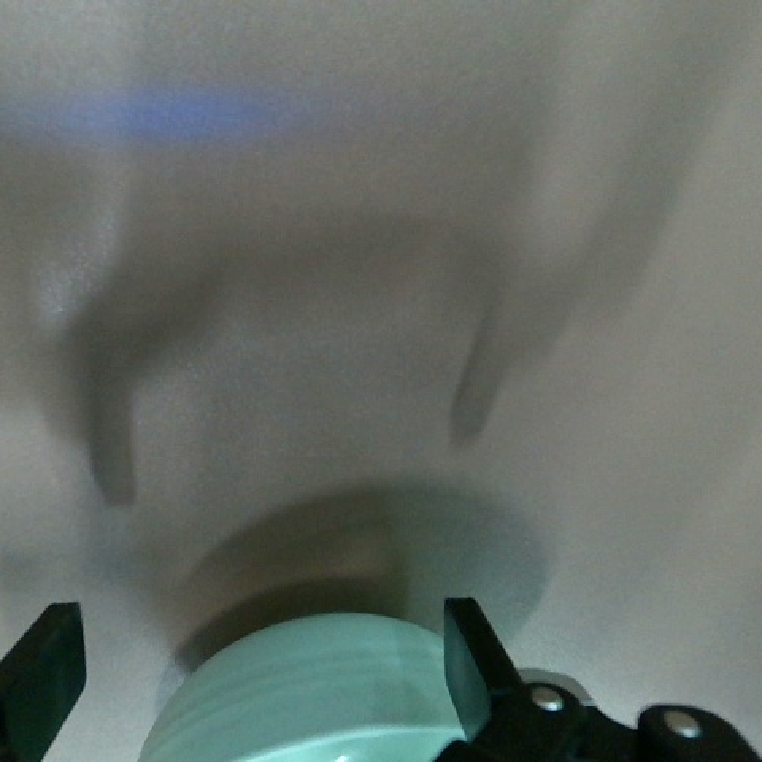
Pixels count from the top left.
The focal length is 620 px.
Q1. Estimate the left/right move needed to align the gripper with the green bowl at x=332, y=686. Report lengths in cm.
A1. 1.7 cm to the right

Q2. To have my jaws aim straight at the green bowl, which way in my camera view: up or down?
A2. down

